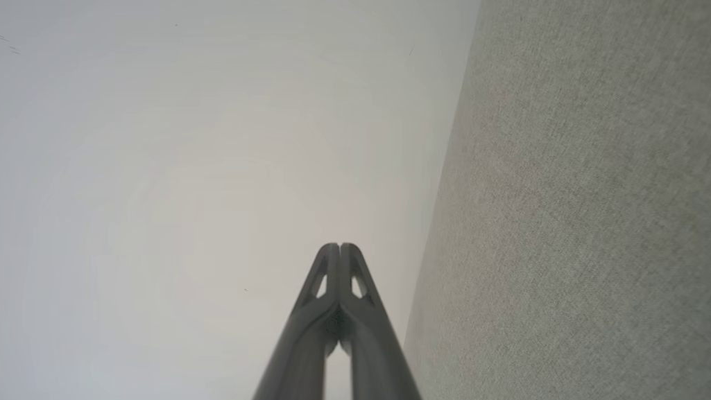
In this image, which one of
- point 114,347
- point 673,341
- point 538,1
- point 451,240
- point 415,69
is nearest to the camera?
point 673,341

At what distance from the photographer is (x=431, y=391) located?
16.21 inches

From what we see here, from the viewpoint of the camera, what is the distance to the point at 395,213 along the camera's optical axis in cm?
65.5

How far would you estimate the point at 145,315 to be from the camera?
28.67 inches

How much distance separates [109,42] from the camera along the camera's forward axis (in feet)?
1.498

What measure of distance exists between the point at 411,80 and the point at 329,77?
0.132 m

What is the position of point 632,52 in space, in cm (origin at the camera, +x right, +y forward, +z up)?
(11.8, 14.8, 6.3)

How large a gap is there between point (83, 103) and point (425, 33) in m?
0.536

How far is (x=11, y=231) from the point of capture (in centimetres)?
56.8

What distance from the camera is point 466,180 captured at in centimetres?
32.1

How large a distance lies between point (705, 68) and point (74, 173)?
74.2cm

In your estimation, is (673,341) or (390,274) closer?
(673,341)

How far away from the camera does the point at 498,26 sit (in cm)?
27.3

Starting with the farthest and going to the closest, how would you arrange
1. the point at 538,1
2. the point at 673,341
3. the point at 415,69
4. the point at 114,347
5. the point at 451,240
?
the point at 114,347, the point at 415,69, the point at 451,240, the point at 538,1, the point at 673,341

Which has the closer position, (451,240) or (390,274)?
(451,240)

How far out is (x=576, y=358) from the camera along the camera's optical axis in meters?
0.179

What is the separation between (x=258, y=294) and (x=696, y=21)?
0.708 meters

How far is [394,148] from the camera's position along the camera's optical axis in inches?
23.32

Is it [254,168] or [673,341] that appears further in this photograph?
[254,168]

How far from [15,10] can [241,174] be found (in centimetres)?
37.6

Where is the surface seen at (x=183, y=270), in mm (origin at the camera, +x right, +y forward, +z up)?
(-345, 669, -142)

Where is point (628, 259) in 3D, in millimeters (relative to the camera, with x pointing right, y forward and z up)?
(117, 151, -26)

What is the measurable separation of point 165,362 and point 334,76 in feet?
2.609
